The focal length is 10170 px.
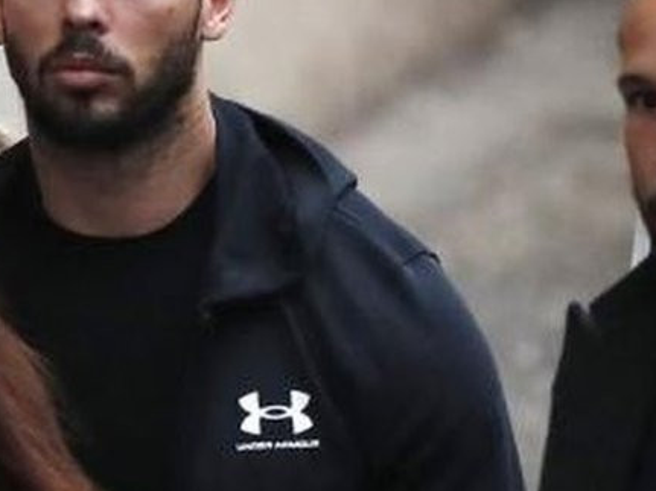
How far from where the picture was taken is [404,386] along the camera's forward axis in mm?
11409

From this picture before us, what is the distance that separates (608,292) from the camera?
984cm

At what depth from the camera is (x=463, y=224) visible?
2157 cm

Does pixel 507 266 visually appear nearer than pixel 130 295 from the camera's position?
No

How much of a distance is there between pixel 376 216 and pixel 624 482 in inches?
81.9

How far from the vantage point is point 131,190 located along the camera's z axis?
11568 mm

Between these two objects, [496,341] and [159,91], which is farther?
[496,341]

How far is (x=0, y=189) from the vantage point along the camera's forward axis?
11.8m

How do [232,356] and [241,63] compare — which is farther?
[241,63]

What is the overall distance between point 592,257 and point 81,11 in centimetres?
986

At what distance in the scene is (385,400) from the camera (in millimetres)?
11417

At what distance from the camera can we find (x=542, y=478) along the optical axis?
9989 millimetres

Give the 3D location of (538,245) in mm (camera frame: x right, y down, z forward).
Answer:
(443, 0, 21446)

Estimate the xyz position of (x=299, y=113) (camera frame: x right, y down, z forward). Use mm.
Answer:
(-60, -277, 21266)

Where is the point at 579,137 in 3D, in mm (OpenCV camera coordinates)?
(548, -236, 22197)

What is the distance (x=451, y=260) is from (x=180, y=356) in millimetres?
9836

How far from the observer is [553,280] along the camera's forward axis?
21134mm

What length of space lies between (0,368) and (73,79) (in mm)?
1064

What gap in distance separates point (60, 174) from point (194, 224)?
0.17m

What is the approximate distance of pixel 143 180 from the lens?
11.6m

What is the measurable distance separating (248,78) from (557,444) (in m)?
11.0
